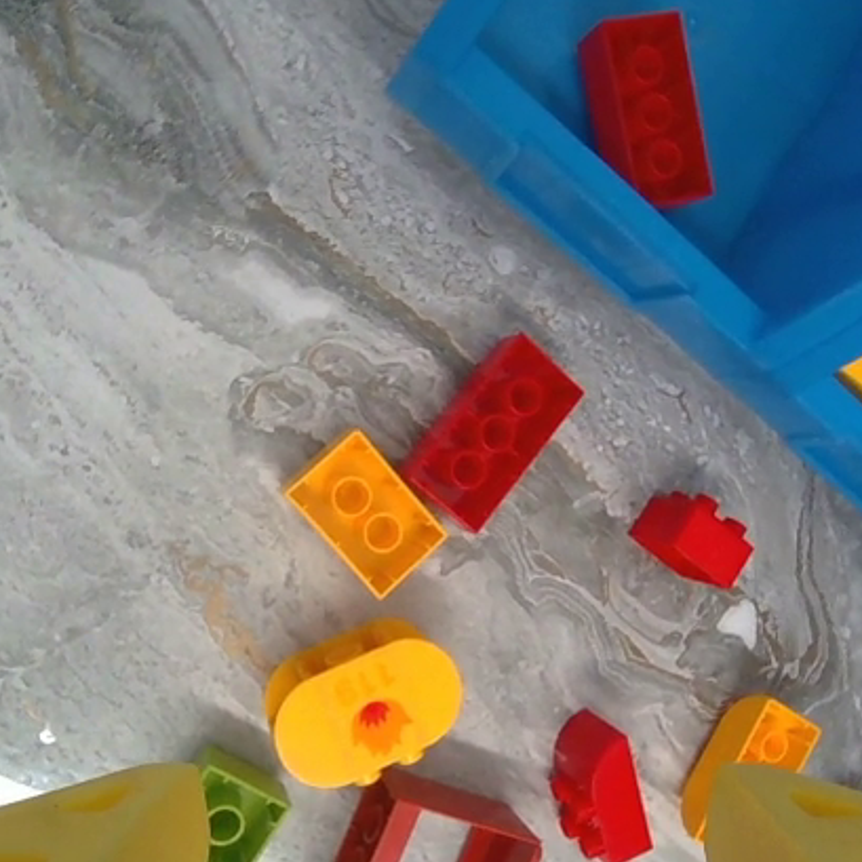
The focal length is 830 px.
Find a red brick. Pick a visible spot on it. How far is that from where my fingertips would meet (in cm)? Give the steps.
Where the fingertips would meet: pixel (456, 811), depth ≈ 9.3 cm
Red brick: pixel (648, 104), depth ≈ 28.8 cm
Forward = object depth - fingertip depth = 28.8 - 9.3 = 19.5 cm
Right of the fingertips ≈ 7.0 cm
Down from the fingertips ≈ -17.4 cm
Distance = sqrt(forward^2 + right^2 + down^2) = sqrt(19.5^2 + 7.0^2 + (-17.4)^2) = 27.1 cm
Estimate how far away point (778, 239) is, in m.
0.300
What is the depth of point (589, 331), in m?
0.314
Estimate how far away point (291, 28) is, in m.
0.271
